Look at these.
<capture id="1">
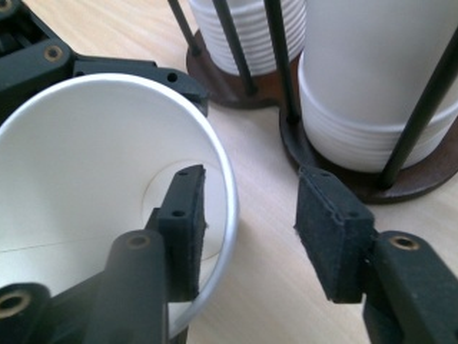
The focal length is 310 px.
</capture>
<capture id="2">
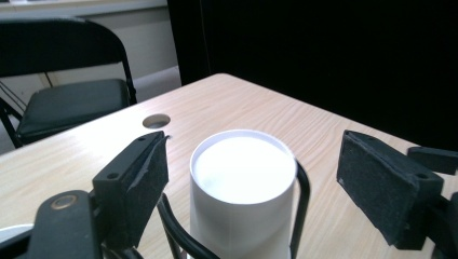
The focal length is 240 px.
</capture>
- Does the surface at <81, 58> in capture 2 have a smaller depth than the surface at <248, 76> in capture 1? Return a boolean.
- false
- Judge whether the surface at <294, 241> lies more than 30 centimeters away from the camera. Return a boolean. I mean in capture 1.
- false
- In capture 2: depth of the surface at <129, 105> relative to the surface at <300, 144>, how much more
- approx. 61.4 centimeters
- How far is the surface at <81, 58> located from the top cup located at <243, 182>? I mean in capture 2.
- approx. 87.1 centimeters
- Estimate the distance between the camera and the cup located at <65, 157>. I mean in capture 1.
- approx. 10.5 centimeters
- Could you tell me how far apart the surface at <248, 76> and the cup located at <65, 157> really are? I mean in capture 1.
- approx. 13.0 centimeters
